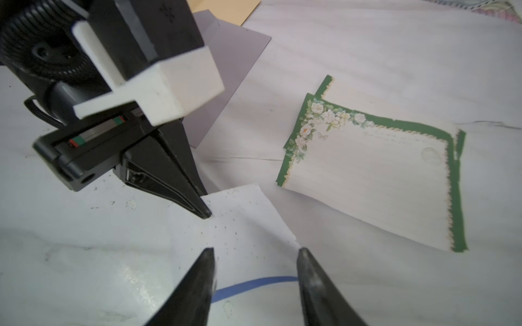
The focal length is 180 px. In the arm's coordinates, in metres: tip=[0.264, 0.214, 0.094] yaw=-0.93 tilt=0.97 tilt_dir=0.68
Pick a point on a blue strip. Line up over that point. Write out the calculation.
Blue strip: pixel (225, 292)
Where the gripper would land: (260, 262)
Gap right in the image ≈ -0.030 m
Gap up in the image ≈ -0.023 m
Image right, in the arm's axes = (cos(yaw), sin(yaw)) = (cos(-0.93), sin(-0.93)) = (0.598, -0.802)
Image up, in the arm's axes = (-sin(yaw), cos(yaw)) = (0.802, 0.598)
Move = gap right × image right + gap up × image up = -0.030 × (0.598, -0.802) + (-0.023) × (0.802, 0.598) = (-0.036, 0.010) m
New position = tip + move = (0.264, 0.214) + (-0.036, 0.010) = (0.228, 0.224) m
Length of the move = √((-0.036)² + 0.010²) = 0.037 m
Lined up to begin with (within 0.02 m)? 0.037 ≥ 0.02, so no
